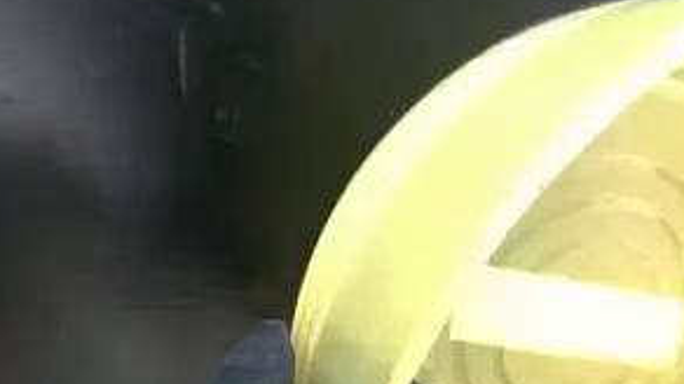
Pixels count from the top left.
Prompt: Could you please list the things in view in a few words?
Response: A round yellow object and a dark gripper tip

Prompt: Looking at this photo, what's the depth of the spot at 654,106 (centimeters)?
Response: about 12.8cm

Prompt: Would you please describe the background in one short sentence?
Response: The background is a dark, blurry, blackish-grey area.

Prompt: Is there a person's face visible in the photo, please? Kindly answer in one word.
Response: No

